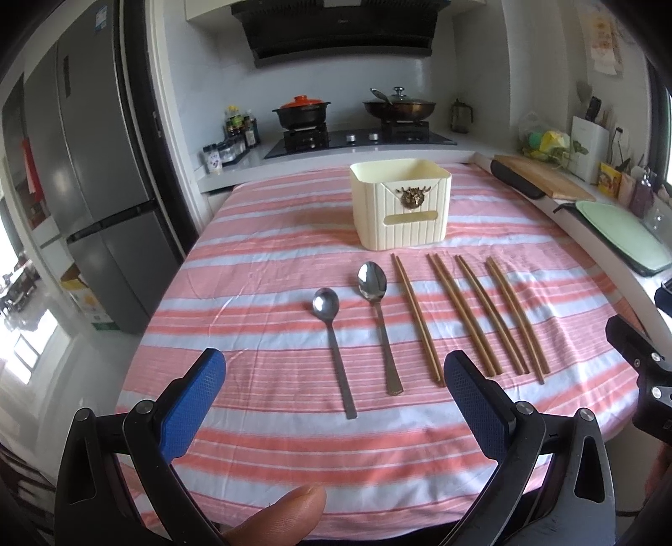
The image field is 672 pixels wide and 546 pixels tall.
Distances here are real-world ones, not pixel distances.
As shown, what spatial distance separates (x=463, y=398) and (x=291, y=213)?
0.55m

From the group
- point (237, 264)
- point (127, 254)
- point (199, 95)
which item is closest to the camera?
point (237, 264)

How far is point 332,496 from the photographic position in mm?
166

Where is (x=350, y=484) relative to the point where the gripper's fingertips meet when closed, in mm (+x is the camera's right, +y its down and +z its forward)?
(15, 147, 44)

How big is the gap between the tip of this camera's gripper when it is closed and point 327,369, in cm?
16.2

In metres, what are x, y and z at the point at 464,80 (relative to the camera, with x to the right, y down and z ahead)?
(0.684, -1.035, 0.931)

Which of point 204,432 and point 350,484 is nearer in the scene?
point 350,484

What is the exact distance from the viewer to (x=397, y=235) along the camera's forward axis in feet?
1.38

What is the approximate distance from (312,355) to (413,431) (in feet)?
0.47

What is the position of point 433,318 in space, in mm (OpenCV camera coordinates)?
(128, 52, 314)

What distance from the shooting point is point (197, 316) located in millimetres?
359

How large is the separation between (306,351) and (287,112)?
963mm

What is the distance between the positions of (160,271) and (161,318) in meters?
0.78

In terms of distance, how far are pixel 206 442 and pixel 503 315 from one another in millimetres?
396

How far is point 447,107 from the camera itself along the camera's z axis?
1.10 m

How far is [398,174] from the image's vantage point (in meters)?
0.47

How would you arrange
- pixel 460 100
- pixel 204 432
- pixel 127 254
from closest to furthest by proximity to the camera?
pixel 204 432
pixel 127 254
pixel 460 100

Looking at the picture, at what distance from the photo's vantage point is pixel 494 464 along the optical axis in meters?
0.16

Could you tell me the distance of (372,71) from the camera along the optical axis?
1006 millimetres

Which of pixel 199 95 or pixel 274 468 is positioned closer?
pixel 274 468

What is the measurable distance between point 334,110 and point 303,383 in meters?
1.32

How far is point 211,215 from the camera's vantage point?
0.89 m

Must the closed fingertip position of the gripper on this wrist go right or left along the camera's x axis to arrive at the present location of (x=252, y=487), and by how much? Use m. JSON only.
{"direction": "left", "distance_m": 0.075}

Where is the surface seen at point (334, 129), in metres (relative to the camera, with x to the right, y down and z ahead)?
(0.003, -0.780, 1.209)

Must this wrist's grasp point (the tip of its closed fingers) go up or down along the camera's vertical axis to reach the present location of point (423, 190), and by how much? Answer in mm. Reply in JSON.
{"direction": "up", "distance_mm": 170}

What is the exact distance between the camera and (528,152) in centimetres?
71.9

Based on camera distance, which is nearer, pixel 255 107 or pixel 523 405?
pixel 523 405
